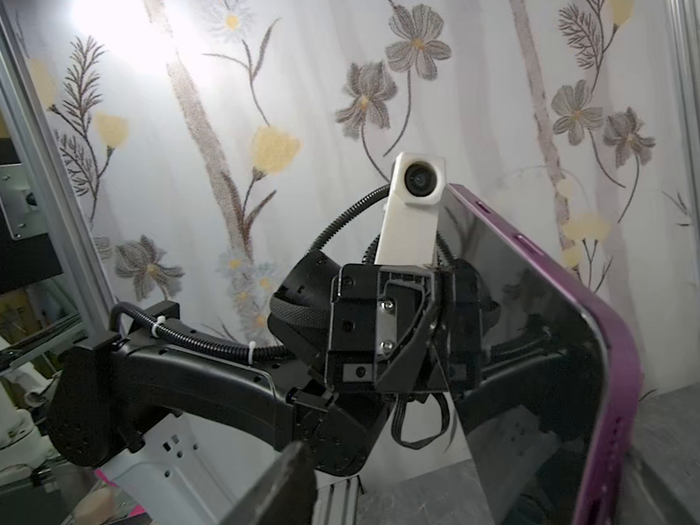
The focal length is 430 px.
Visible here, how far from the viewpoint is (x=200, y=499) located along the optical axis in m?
0.47

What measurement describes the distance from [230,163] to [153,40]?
0.20m

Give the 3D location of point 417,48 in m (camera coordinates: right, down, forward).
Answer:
(0.109, -0.323, 0.672)

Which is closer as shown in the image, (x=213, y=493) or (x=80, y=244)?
(x=213, y=493)

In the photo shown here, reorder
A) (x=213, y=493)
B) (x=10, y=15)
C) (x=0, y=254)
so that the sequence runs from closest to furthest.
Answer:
(x=213, y=493), (x=10, y=15), (x=0, y=254)

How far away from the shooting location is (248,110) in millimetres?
722

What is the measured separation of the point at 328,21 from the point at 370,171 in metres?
0.23

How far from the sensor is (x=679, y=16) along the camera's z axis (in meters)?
0.59

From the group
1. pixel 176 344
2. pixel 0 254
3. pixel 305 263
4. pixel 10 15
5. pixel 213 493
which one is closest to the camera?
pixel 305 263

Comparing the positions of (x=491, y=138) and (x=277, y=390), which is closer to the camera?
(x=277, y=390)

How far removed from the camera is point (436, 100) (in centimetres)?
68.8

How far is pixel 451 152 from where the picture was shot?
2.318 feet

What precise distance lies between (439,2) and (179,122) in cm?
44.1

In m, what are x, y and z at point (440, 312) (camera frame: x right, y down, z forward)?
(0.045, 0.022, 0.212)

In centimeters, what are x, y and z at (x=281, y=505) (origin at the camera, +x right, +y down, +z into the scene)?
(-1.1, 4.1, 8.9)

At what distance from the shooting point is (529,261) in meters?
0.11

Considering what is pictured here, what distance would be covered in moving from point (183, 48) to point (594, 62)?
2.145 ft

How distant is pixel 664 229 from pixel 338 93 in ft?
2.05

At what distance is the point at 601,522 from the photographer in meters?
0.08

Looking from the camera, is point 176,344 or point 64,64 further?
point 64,64

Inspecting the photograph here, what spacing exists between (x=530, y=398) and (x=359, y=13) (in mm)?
690

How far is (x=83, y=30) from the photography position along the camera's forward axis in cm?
71.9

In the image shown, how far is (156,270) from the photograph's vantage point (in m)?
0.80
